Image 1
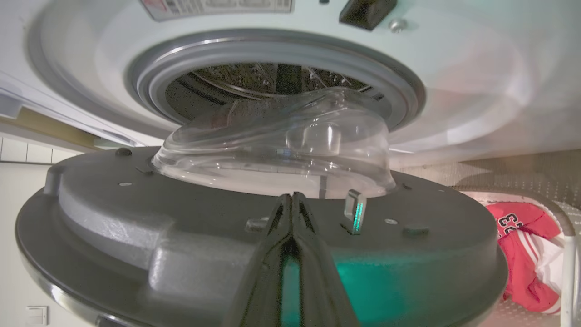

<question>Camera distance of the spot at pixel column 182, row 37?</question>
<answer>I'd estimate 0.152 meters.</answer>
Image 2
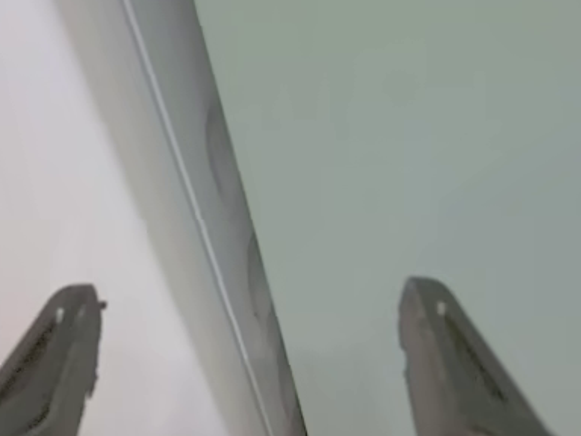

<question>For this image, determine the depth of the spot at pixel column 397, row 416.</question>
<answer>It's roughly 0.354 meters from the lens.</answer>
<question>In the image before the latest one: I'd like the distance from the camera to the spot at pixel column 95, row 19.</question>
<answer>Depth: 0.134 meters.</answer>
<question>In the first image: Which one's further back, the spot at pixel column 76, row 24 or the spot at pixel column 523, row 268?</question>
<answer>That would be the spot at pixel column 523, row 268.</answer>
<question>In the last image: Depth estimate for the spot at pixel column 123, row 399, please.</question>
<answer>It's about 0.354 meters away.</answer>
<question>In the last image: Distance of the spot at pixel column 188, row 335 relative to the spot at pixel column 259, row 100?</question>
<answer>Around 0.123 meters, point to point.</answer>
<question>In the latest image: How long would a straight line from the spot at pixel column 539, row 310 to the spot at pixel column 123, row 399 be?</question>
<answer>Best guess: 0.192 meters.</answer>
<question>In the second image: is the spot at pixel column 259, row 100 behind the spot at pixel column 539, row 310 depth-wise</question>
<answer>no</answer>
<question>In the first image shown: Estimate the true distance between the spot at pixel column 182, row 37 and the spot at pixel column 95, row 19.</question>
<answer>My estimate is 0.053 meters.</answer>
